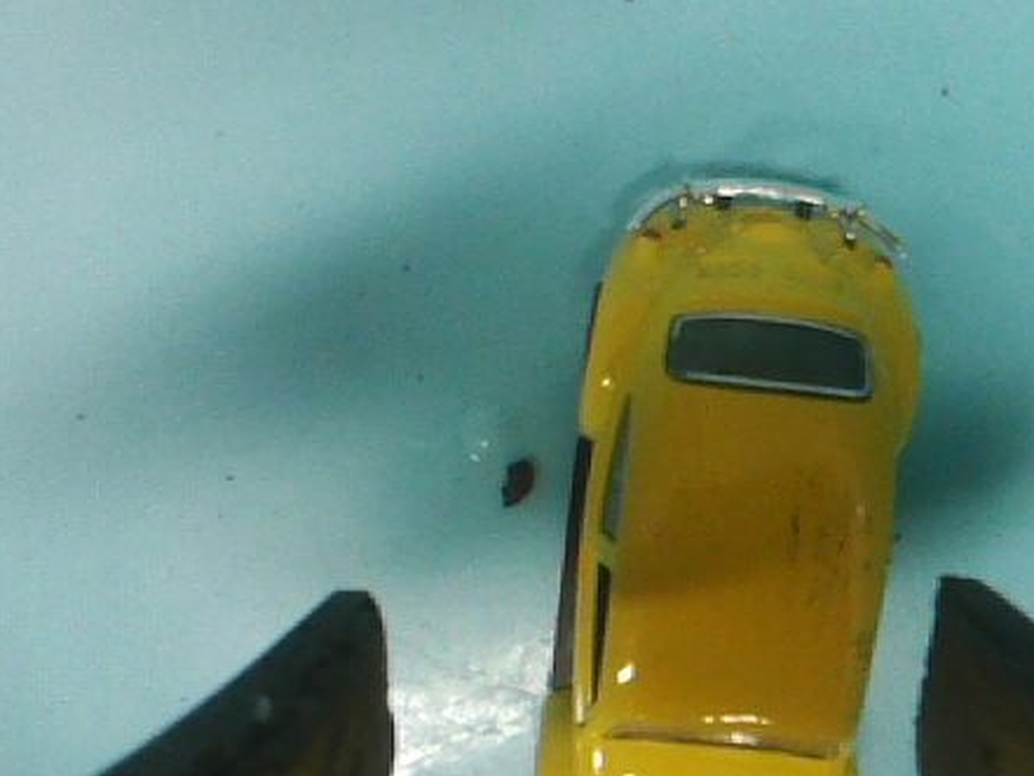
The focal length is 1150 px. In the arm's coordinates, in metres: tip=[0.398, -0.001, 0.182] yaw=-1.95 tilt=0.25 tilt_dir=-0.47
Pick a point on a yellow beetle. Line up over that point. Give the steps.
Yellow beetle: at (751, 385)
Spot straight below the gripper: (638, 650)
Offset right in the image: about 0.013 m
Offset up in the image: about 0.032 m
Image right, in the arm's axes = (cos(yaw), sin(yaw)) = (cos(-1.95), sin(-1.95)) = (-0.370, -0.929)
Image up, in the arm's axes = (-sin(yaw), cos(yaw)) = (0.929, -0.370)
Move = offset right * image right + offset up * image up = 0.013 * (-0.370, -0.929) + 0.032 * (0.929, -0.370) = (0.025, -0.024) m
Goal = tip + move = (0.398, -0.001) + (0.025, -0.024) = (0.423, -0.025) m
Distance to move = sqrt(0.025^2 + (-0.024)^2) = 0.035 m
Lined up before the move (within 0.02 m)? 0.035 >= 0.02, so no
